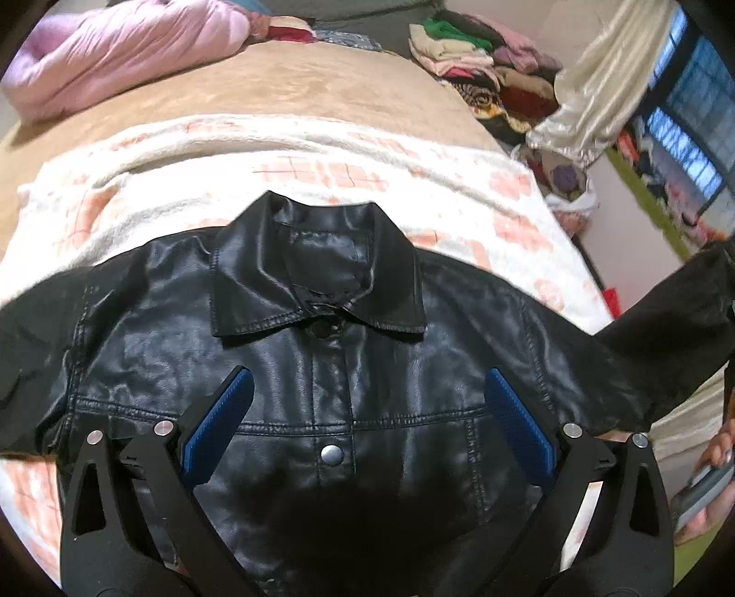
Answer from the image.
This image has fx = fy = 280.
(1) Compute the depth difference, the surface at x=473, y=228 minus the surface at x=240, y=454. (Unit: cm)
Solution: 22.3
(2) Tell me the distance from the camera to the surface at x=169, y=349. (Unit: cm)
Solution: 17.5
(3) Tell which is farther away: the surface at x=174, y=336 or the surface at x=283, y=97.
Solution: surface at x=283, y=97
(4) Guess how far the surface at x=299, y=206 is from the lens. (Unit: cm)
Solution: 29.3
